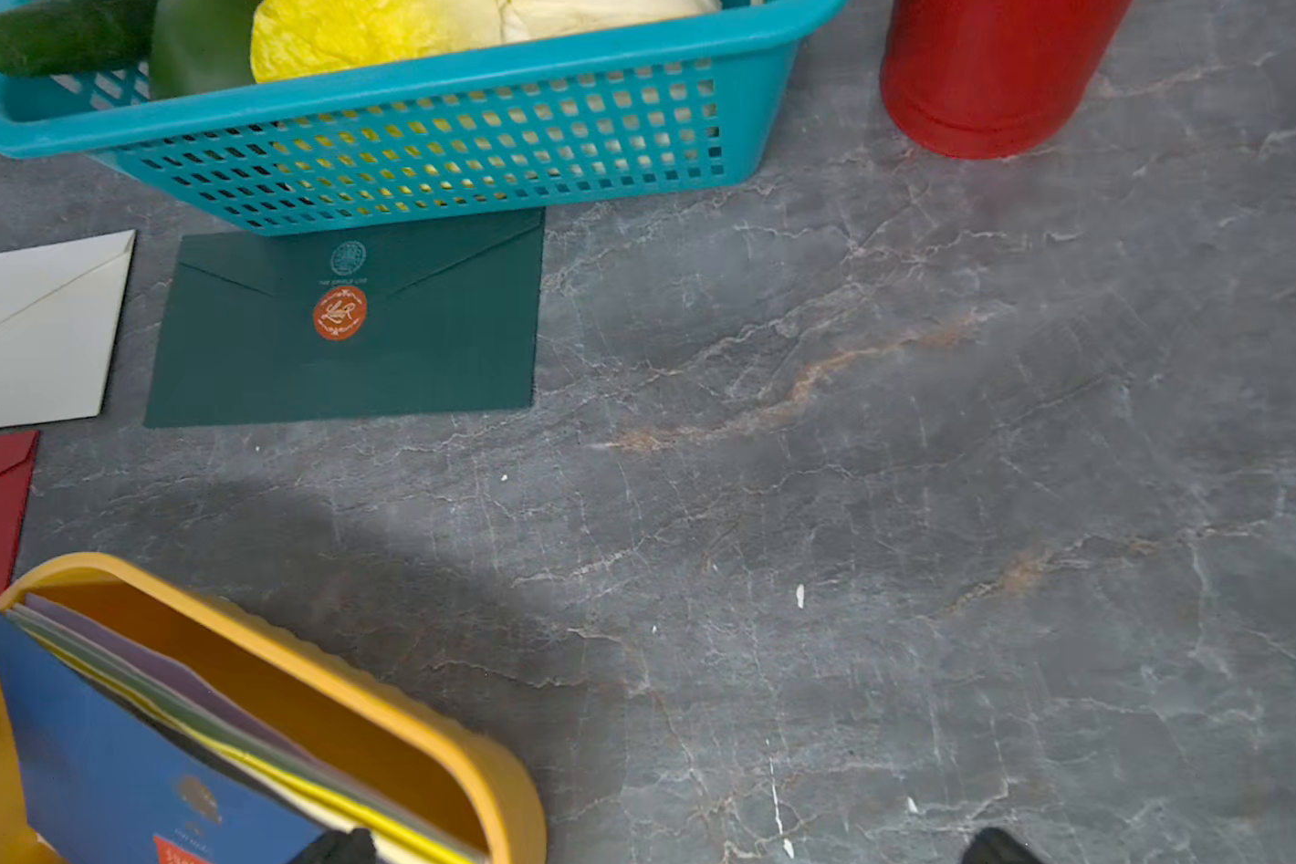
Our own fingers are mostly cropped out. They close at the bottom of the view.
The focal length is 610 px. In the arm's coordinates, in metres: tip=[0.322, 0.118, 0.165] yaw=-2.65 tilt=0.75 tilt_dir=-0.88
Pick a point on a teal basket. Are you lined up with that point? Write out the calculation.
Teal basket: pixel (642, 109)
Going straight down, the gripper lands at: (739, 761)
Error right in the picture ≈ -0.027 m
Error up in the picture ≈ 0.229 m
Picture right, in the arm's axes = (cos(yaw), sin(yaw)) = (cos(-2.65), sin(-2.65)) = (-0.882, -0.472)
Picture up, in the arm's axes = (-sin(yaw), cos(yaw)) = (0.472, -0.882)
Move = error right × picture right + error up × picture up = -0.027 × (-0.882, -0.472) + 0.229 × (0.472, -0.882) = (0.132, -0.189) m
New position = tip + move = (0.322, 0.118) + (0.132, -0.189) = (0.454, -0.071) m
Distance to move = √(0.132² + (-0.189)²) = 0.231 m
Lined up (within 0.02 m)? 0.231 ≥ 0.02, so no
